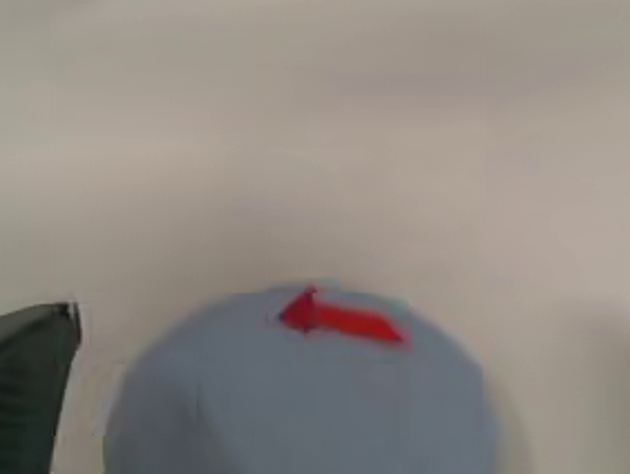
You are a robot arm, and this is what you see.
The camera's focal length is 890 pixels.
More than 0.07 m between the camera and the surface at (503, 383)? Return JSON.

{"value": true}

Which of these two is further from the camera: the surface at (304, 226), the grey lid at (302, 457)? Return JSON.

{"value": "surface at (304, 226)"}

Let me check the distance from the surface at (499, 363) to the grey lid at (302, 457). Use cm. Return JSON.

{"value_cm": 3.5}

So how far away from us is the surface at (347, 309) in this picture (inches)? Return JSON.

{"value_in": 4.6}

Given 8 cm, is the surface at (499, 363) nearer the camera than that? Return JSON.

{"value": false}

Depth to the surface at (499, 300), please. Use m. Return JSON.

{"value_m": 0.131}

